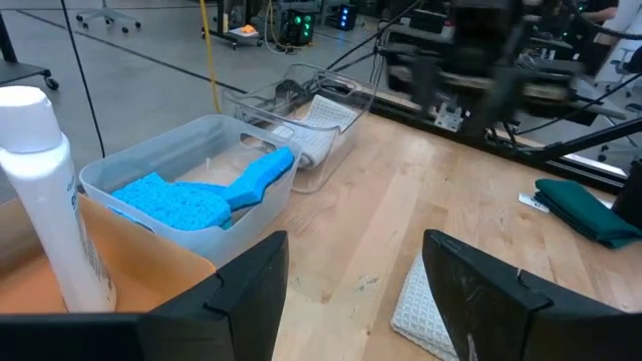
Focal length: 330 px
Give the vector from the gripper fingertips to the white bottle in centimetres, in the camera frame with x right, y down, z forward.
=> [-16.5, -2.9, 6.4]
